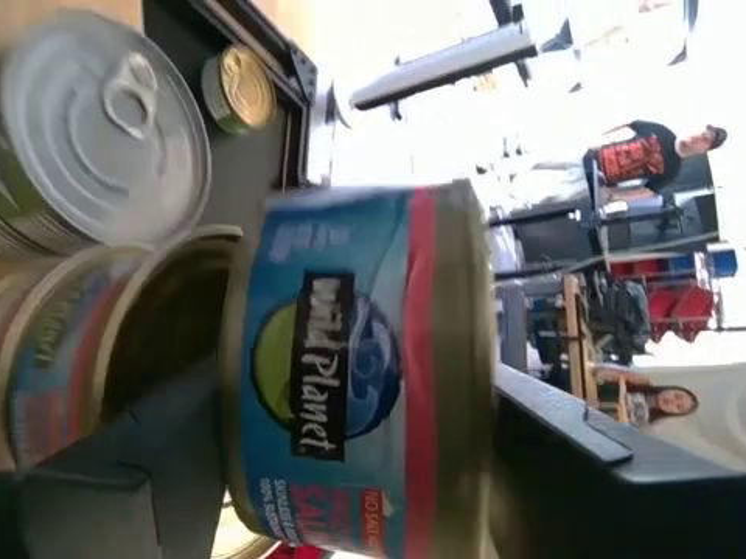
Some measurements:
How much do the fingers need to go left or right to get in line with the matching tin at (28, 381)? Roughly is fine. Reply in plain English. 0.07 m to the left.
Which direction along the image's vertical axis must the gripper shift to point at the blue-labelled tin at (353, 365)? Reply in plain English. Up, toward the blue-labelled tin at (353, 365).
